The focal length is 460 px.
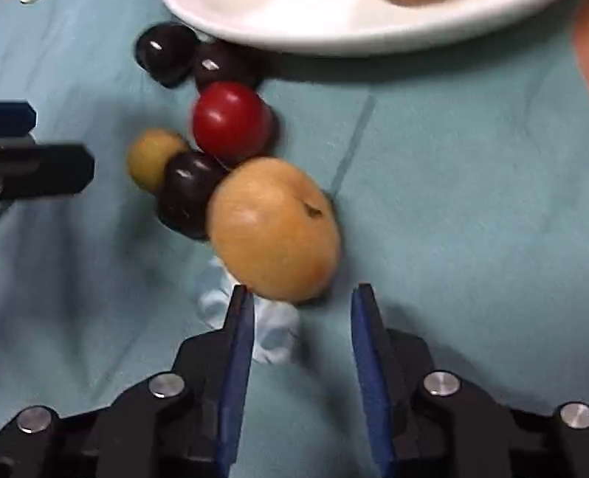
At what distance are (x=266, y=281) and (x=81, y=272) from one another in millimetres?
110

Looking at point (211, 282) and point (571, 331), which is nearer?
point (571, 331)

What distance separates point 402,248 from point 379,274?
0.43 inches

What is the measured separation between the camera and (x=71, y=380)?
0.555ft

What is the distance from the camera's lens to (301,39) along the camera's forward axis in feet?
0.471

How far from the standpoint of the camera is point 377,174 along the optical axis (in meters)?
0.154

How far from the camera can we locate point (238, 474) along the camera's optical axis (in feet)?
0.439

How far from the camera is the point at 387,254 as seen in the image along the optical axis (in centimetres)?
14.4

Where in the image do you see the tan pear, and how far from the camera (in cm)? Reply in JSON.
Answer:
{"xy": [275, 238], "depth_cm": 11.9}

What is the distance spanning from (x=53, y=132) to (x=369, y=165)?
0.632ft

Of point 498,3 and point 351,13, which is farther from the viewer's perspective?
point 351,13

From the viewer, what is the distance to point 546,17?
0.145 m

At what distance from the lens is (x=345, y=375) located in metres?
0.136

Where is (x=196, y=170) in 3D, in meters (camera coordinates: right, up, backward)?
(-0.035, 0.024, -0.159)

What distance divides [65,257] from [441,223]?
165mm

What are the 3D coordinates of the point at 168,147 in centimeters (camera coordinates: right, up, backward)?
(-4.9, 3.5, -17.0)

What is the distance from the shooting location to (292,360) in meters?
0.144

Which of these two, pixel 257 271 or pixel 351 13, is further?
pixel 351 13
